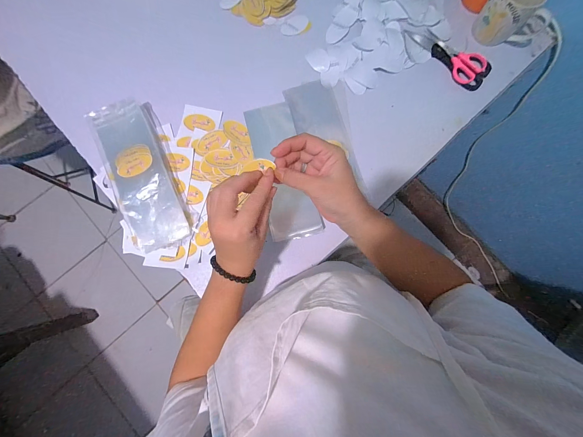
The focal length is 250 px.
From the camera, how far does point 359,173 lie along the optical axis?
0.487m

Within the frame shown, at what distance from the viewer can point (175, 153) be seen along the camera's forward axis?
48.5 centimetres

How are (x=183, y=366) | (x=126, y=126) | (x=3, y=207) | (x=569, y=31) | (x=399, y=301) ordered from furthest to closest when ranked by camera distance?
(x=3, y=207), (x=569, y=31), (x=126, y=126), (x=183, y=366), (x=399, y=301)

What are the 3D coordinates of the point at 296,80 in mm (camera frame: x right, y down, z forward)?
(11, -291, 518)

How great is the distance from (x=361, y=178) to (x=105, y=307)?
1.373 meters

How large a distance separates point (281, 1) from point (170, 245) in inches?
22.01

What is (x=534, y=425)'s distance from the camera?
0.510 feet

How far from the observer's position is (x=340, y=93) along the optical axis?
1.683 ft

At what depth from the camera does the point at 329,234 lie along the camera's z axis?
46.3 cm

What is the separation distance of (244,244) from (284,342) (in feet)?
0.361

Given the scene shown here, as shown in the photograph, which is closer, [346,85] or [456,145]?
[346,85]

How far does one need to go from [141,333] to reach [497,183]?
156.8 cm

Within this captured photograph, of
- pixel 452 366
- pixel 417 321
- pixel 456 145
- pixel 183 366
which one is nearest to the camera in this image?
pixel 452 366

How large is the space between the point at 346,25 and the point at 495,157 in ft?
2.041

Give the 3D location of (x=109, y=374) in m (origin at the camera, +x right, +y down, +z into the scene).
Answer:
(-0.881, 0.755, 1.193)

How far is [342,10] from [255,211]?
53.4 centimetres

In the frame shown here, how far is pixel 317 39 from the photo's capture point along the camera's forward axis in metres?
0.532

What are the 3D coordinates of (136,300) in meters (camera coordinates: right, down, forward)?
(-0.755, 0.398, 1.203)

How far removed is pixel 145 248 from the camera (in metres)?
0.438

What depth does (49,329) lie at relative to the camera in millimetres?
1046

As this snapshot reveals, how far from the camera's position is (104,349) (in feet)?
3.820

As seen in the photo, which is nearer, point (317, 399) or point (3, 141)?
point (317, 399)

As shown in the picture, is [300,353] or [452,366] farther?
[300,353]
